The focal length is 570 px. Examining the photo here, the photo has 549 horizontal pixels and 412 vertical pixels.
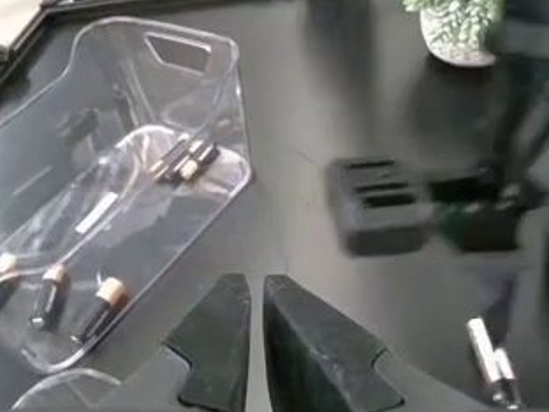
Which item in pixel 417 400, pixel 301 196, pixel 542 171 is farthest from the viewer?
pixel 301 196

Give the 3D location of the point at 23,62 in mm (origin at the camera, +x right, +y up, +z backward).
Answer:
(-303, 174, -654)

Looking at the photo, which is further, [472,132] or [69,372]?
[472,132]

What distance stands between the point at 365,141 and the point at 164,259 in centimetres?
17.5

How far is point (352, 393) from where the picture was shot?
64 millimetres

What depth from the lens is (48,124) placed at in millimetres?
449

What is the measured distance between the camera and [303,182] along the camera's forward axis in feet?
1.397

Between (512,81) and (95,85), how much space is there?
35.4cm

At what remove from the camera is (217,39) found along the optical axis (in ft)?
1.324

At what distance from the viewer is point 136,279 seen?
15.45 inches

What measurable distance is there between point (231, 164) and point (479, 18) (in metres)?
0.212

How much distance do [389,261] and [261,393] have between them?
4.50 inches

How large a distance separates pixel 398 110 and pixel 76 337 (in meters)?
0.293

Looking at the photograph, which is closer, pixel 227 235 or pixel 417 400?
pixel 417 400

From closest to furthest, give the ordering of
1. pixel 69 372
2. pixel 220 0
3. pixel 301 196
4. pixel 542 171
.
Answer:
pixel 542 171 → pixel 69 372 → pixel 301 196 → pixel 220 0

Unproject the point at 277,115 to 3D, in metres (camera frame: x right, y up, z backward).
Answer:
(0.001, 0.077, -0.486)

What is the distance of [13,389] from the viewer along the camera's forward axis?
0.347 m

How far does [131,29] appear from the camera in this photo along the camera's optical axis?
45.1 centimetres

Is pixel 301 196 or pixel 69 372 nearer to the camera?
pixel 69 372

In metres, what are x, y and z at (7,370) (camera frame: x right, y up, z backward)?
(-0.177, -0.110, -0.359)

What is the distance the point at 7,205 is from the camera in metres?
0.442

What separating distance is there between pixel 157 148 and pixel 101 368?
8.12 inches

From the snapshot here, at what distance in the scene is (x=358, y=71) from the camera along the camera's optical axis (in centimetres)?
50.3
